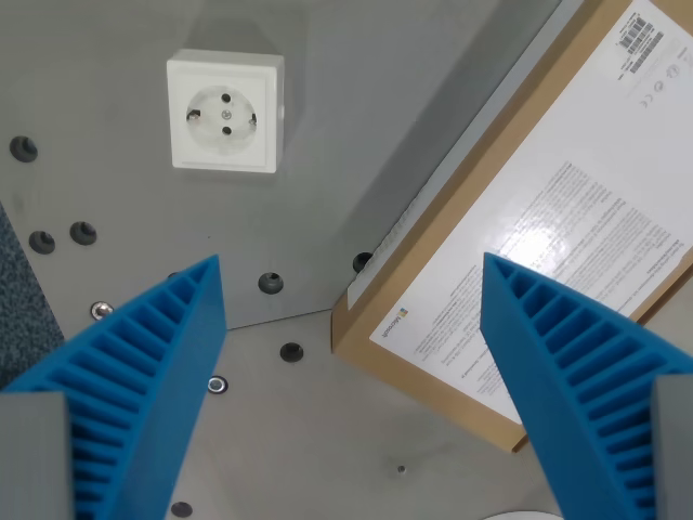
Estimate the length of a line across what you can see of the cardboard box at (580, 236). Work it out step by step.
True size ~ 15.6 cm
Edges: (475, 145), (658, 303)
Apparent size = sqrt((658 - 475)**2 + (303 - 145)**2) = 242 px
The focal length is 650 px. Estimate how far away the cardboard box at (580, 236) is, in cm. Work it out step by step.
Depth = focal length * true size / apparent size = 650 * 15.6 / 242 = 41.9 cm
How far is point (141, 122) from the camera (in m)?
0.426
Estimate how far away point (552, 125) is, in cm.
37.0
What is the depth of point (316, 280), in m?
0.477
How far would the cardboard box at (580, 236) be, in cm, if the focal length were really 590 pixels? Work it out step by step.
Depth = focal length * true size / apparent size = 590 * 15.6 / 242 = 38.0 cm
